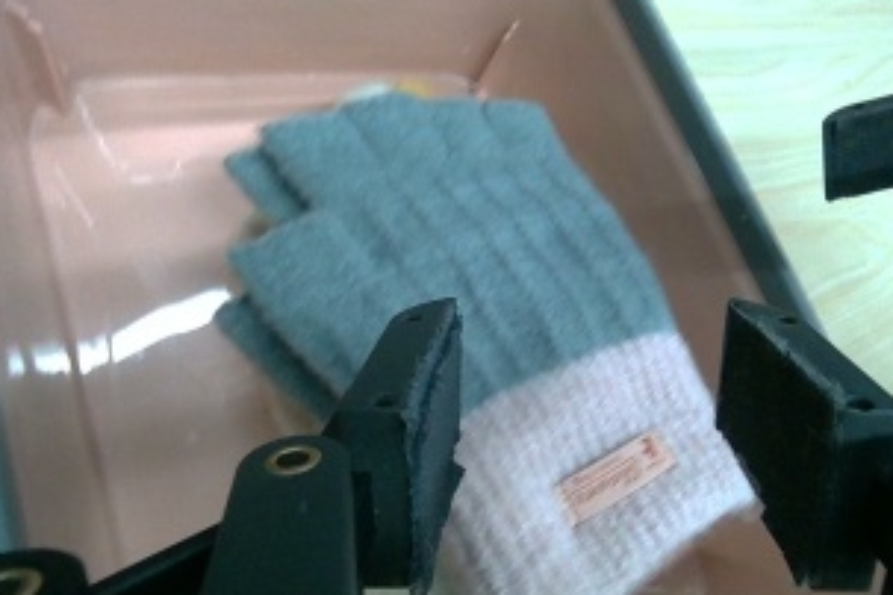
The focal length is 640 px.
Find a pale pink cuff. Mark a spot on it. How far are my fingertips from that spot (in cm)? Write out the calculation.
Where the fingertips would meet: at (591, 352), depth ≈ 11.4 cm
Pale pink cuff: at (605, 472), depth ≈ 14.9 cm
Ahead = object depth − fingertip depth = 14.9 − 11.4 = 3.5 cm
Right of the fingertips ≈ 0.6 cm
Down from the fingertips ≈ 3.1 cm
Total distance = √(ahead² + right² + down²) = √(3.5² + 0.6² + 3.1²) = 4.7 cm
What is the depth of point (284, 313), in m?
0.145
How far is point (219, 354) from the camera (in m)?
0.198
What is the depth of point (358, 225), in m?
0.163
